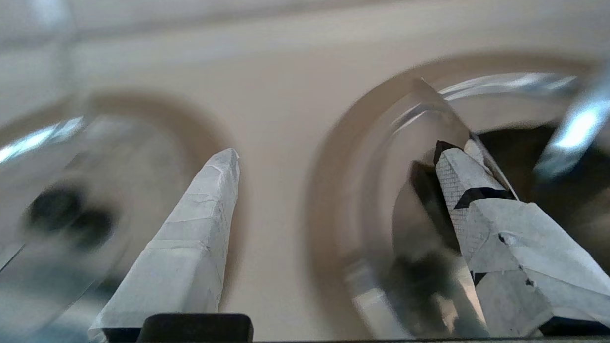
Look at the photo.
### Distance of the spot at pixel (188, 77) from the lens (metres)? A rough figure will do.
approximately 0.28 metres

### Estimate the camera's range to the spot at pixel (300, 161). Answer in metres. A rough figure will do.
approximately 0.22 metres

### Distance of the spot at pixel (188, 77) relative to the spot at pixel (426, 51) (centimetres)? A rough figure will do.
approximately 20 centimetres

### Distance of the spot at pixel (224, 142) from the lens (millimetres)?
approximately 233 millimetres

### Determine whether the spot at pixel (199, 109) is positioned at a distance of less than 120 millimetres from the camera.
no

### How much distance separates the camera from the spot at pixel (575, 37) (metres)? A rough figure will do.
approximately 0.23 metres

